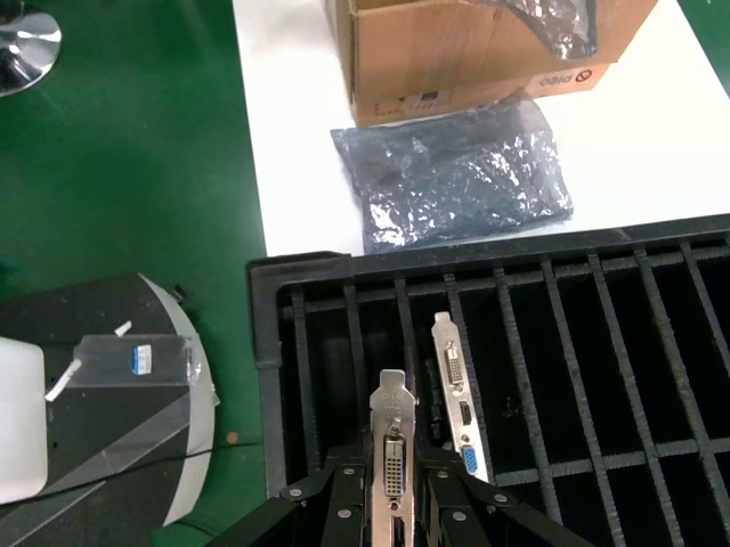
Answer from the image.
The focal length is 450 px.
Measured from the camera, the point at [510, 64] is 48.0 cm away.
The point at [194, 235] appears at a camera distance of 122.0 cm.
In this image, the depth of the point at [107, 262] is roughly 119.3 cm.
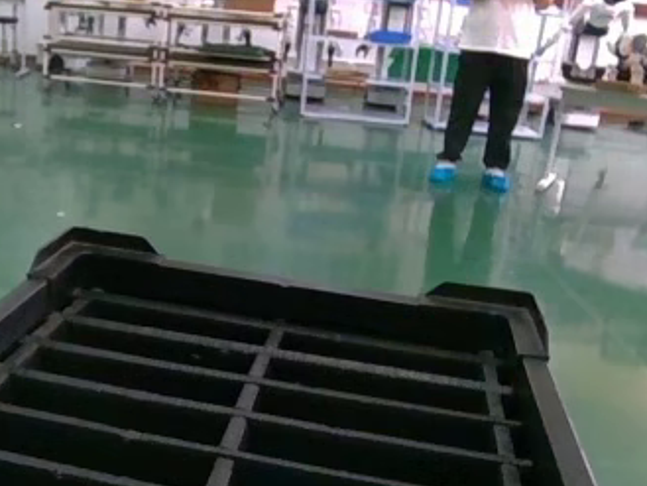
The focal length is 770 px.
Measured from the camera, the point at [87, 447] is 38.6 cm away.
The point at [122, 26] appears at a camera distance of 621.3 cm.
In this image, the depth of the point at [217, 0] is roughly 624.4 cm.
